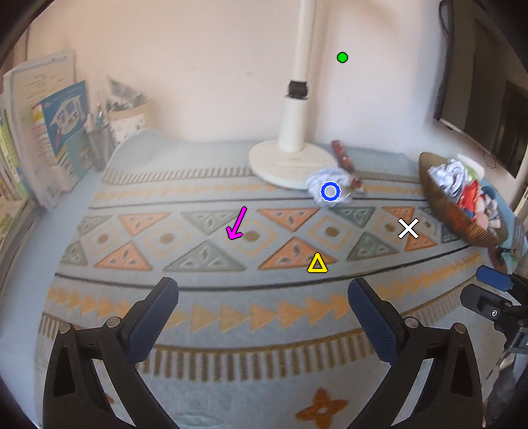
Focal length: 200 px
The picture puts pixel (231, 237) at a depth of 23 cm.
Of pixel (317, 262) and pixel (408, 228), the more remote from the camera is pixel (408, 228).
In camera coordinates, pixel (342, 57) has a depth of 28 cm.
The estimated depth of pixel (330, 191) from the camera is 24 cm.
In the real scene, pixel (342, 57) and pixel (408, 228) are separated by 34 cm, point to point.
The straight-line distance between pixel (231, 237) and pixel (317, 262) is 10 cm.
